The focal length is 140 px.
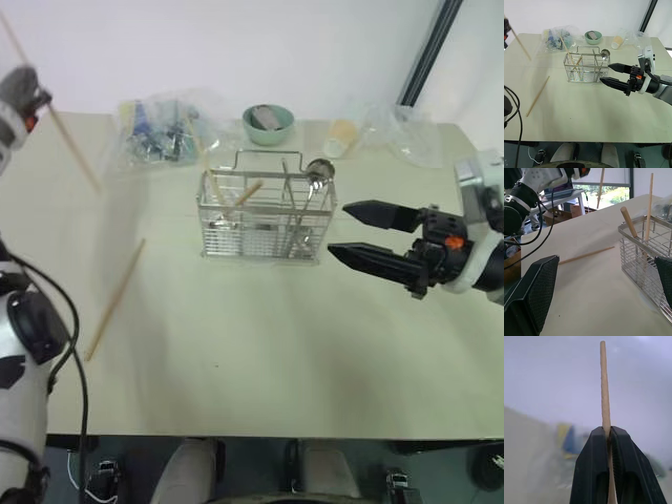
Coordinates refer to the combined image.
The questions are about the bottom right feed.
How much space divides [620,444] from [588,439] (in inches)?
0.67

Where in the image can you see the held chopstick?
[605, 388]

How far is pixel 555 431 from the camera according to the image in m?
0.482

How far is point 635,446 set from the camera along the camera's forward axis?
0.071 m

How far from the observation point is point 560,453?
0.399 metres

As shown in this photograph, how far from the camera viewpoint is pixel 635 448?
0.226 feet

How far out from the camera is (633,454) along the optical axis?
65mm

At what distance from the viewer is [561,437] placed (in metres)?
0.452

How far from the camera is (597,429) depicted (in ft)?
0.286

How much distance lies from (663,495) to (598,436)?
39mm

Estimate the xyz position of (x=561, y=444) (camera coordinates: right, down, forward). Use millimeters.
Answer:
(-80, 76, 427)

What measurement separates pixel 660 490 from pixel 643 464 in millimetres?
12

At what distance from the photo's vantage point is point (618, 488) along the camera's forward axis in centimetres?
6.9

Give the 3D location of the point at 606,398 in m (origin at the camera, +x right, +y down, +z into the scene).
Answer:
(0.014, -0.016, 0.105)
